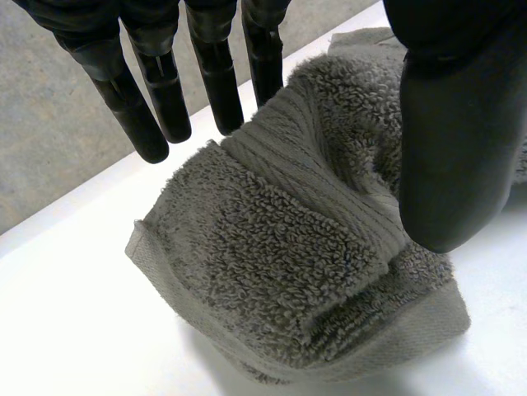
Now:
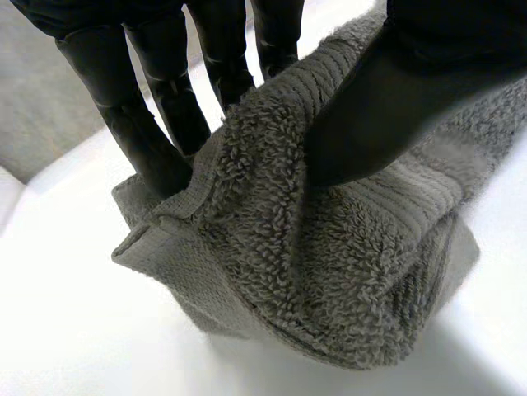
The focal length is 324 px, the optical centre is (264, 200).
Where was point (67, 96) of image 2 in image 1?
[29, 168]
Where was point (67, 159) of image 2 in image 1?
[24, 226]
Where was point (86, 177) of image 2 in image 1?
[39, 245]
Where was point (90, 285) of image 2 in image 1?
[24, 355]
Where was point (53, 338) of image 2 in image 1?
out of view
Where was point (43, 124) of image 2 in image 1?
[3, 193]
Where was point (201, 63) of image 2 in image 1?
hidden
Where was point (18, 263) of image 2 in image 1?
out of view
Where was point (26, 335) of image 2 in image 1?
out of view
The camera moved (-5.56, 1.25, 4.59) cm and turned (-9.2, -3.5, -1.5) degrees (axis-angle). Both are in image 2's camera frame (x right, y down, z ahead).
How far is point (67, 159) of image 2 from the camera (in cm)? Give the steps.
In image 1: (24, 226)
Lens distortion: small
Corrected for the turn = (24, 226) rotated by (9.2, 3.5, 1.5) degrees = (53, 168)
Parallax in x = 53 - 67 = -14 px
Pixels from centre = 53 - 264 = -211 px
Depth = (focal length · move right - pixels from centre · move ahead) / parallax = (324 · (-5.56) - (-211) · 4.59) / (-14) = (-1801.44 - (-968.49)) / (-14) = -832.95 / (-14) = 59.5 cm
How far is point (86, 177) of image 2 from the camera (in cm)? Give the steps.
In image 1: (39, 245)
Lens distortion: small
Corrected for the turn = (39, 245) rotated by (9.2, 3.5, 1.5) degrees = (68, 187)
Parallax in x = 68 - 86 = -18 px
Pixels from centre = 68 - 264 = -196 px
Depth = (focal length · move right - pixels from centre · move ahead) / parallax = (324 · (-5.56) - (-196) · 4.59) / (-18) = (-1801.44 - (-899.64)) / (-18) = -901.8 / (-18) = 50.1 cm
